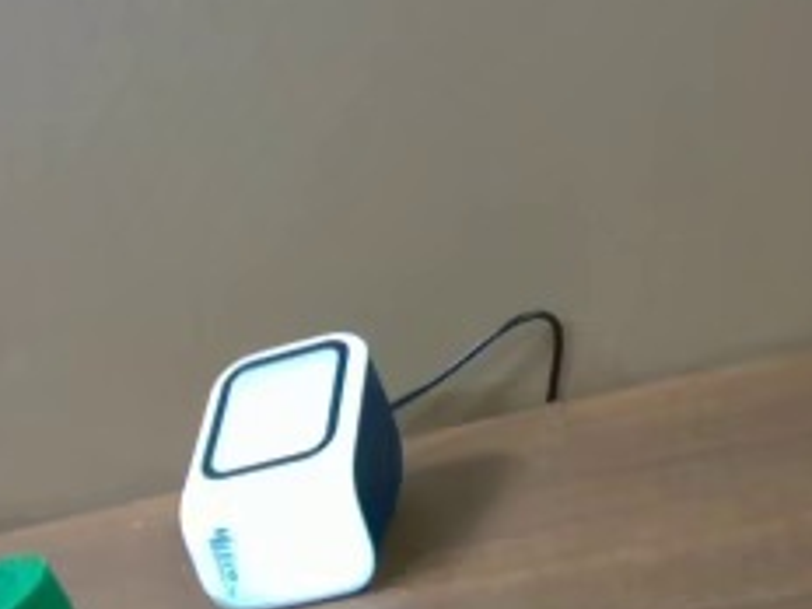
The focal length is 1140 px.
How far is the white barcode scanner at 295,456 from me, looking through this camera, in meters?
From where the picture was taken, the white barcode scanner at 295,456 is about 0.523 m away.
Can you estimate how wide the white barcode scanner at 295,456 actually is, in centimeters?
The physical width of the white barcode scanner at 295,456 comes out to 10.7 cm.
